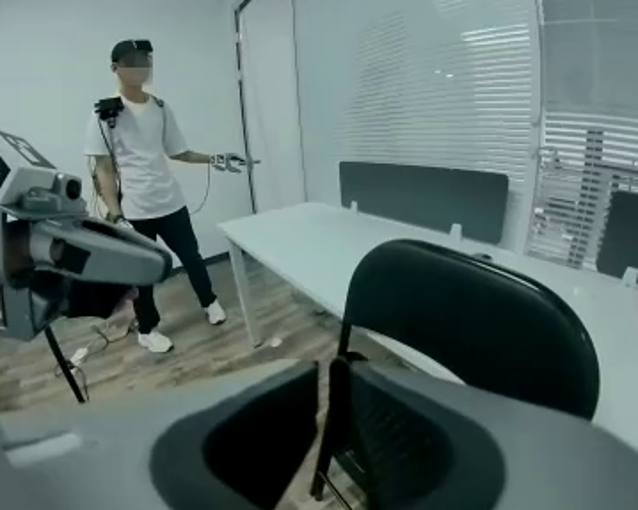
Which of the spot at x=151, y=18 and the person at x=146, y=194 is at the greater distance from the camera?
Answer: the spot at x=151, y=18
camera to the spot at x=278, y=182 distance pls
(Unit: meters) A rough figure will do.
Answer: 1.9 metres
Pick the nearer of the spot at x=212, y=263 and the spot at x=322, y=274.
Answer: the spot at x=322, y=274
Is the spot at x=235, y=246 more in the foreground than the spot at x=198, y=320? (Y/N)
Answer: Y
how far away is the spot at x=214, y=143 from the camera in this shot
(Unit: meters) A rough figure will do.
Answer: 2.2 metres
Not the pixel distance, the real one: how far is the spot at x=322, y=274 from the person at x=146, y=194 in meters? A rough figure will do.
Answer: 1.1 metres
